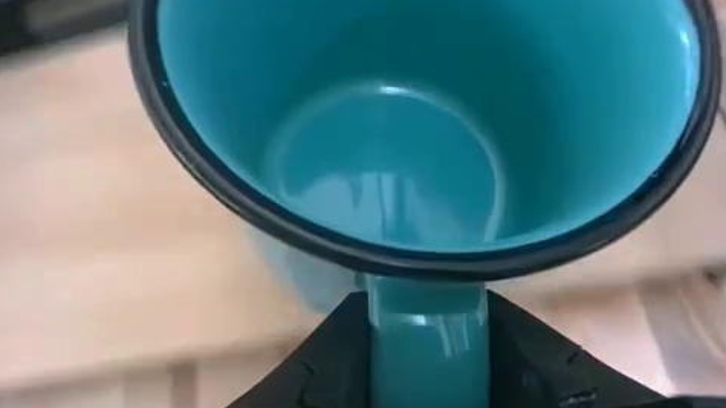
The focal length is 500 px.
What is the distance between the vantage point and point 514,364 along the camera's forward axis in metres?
0.074

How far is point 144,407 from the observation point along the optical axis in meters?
0.255

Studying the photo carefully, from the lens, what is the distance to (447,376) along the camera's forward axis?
0.260 feet

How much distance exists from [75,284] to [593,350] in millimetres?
248

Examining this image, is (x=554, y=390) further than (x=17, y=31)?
No

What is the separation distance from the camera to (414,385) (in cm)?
7.9

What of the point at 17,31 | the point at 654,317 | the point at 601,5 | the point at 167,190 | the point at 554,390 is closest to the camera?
the point at 554,390

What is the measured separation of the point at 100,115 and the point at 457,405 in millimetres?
273

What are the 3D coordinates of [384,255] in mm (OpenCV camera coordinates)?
(3, 8, 72)

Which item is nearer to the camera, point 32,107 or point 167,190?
point 167,190

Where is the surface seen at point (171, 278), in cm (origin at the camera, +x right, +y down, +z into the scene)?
(-9.0, 3.5, 23.1)

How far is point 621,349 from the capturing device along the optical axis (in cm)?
22.0

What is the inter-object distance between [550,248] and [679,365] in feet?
0.616

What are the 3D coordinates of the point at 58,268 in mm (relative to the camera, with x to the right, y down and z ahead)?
(-152, 32, 245)

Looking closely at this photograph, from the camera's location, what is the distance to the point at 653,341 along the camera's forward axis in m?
0.218

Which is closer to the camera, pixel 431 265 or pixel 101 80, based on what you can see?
pixel 431 265

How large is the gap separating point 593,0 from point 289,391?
10.6 centimetres

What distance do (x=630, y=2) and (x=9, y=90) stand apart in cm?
33.8

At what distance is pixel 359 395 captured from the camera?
0.076m

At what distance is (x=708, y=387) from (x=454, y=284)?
19.3 cm

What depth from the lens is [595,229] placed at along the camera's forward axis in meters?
0.077

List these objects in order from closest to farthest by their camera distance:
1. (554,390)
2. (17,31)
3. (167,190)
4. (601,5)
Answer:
(554,390) → (601,5) → (167,190) → (17,31)

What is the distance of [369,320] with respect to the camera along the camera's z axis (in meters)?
0.089
